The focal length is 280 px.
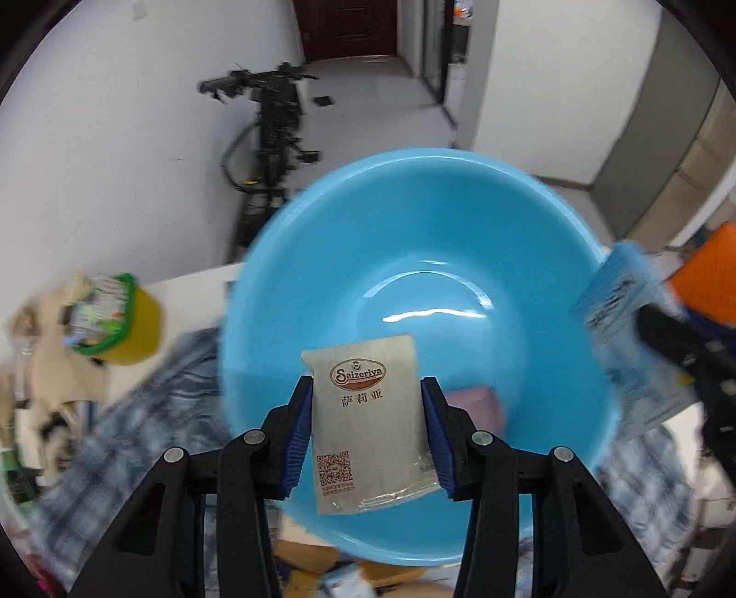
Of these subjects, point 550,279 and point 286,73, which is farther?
point 286,73

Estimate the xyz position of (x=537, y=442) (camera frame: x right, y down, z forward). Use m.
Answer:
(0.152, 0.117, 0.199)

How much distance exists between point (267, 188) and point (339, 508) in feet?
3.081

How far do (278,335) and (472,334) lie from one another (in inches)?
7.14

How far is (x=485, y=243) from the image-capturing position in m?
0.233

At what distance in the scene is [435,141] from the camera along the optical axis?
1571 mm

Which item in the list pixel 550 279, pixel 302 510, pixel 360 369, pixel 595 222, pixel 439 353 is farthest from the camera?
pixel 595 222

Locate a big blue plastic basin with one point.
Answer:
(528, 257)

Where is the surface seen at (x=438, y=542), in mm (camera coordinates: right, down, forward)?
(49, 161, 143)

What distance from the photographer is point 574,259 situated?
17.9 cm

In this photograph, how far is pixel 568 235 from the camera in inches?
6.83

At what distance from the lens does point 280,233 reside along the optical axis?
0.544 feet

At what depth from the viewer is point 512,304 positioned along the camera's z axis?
0.254 meters

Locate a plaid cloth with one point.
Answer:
(137, 436)

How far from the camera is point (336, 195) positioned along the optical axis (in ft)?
0.567

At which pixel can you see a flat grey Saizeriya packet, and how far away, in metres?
(368, 422), 0.098 metres

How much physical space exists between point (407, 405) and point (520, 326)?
0.666 ft

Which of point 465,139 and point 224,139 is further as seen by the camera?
point 465,139

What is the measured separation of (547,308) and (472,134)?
139.6cm

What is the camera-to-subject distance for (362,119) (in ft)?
5.677
